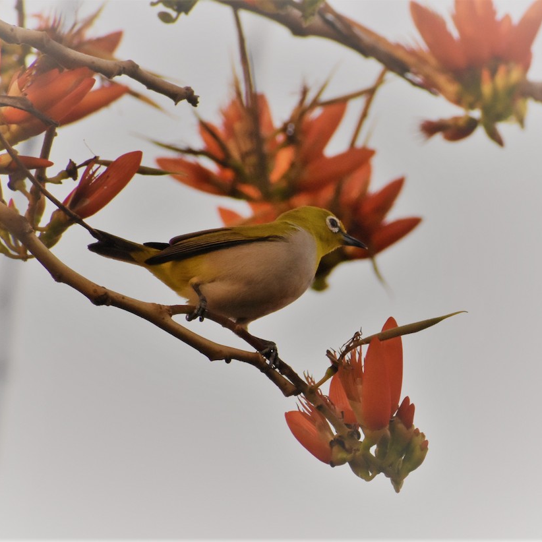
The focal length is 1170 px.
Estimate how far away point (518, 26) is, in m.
0.405
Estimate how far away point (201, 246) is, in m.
0.456
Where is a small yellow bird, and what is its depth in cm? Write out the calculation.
Location: (239, 261)
Edge pixels: (90, 249), (365, 246)
Size in pixels = sqrt((365 - 90)^2 + (249 - 246)^2) = 275 px
True size: about 10.7 cm
Depth = focal length * true size / size in pixels = 1170 * 10.7 / 275 = 45.5 cm
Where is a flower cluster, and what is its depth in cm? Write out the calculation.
Location: (291, 171)
Edge pixels: (163, 146), (415, 224)
Size in pixels = sqrt((415 - 163)^2 + (224 - 146)^2) = 264 px
True size: about 9.5 cm
Depth = focal length * true size / size in pixels = 1170 * 9.5 / 264 = 42.1 cm
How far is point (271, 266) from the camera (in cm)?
44.6
